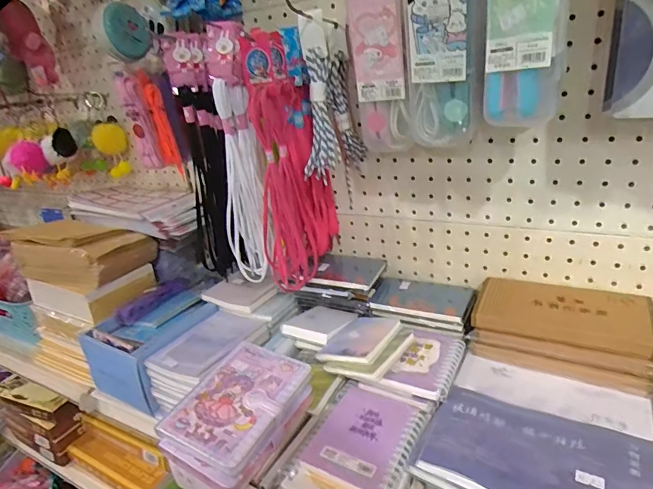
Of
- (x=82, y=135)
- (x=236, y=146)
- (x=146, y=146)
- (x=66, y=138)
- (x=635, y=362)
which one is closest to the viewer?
(x=635, y=362)

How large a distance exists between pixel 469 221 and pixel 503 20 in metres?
0.27

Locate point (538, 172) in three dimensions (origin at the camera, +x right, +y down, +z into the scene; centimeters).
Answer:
(25.2, -8.6, 52.2)

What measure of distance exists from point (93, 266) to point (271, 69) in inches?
14.92

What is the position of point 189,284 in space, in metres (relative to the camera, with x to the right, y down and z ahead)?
(-0.233, 0.068, 0.735)

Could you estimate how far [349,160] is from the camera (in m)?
0.62

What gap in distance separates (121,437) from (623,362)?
2.532ft

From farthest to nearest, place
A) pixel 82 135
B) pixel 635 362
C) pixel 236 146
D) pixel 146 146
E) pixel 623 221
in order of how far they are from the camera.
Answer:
pixel 82 135 → pixel 146 146 → pixel 236 146 → pixel 623 221 → pixel 635 362

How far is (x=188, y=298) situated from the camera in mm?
706

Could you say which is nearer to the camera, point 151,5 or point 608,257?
point 608,257

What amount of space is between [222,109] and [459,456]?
0.48 meters

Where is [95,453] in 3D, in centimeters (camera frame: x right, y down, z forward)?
(-41.8, 37.9, 77.8)

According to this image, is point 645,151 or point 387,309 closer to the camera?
point 645,151

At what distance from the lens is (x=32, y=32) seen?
2.642ft

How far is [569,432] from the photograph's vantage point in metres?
0.42

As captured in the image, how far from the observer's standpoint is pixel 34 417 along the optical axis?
30.60 inches

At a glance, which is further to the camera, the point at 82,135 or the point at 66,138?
the point at 82,135

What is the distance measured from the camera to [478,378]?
493mm

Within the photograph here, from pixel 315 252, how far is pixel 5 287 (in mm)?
566

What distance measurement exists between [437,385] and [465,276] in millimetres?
193

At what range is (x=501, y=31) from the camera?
0.38m

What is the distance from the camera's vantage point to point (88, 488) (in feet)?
2.42

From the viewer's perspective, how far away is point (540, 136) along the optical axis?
0.51 metres
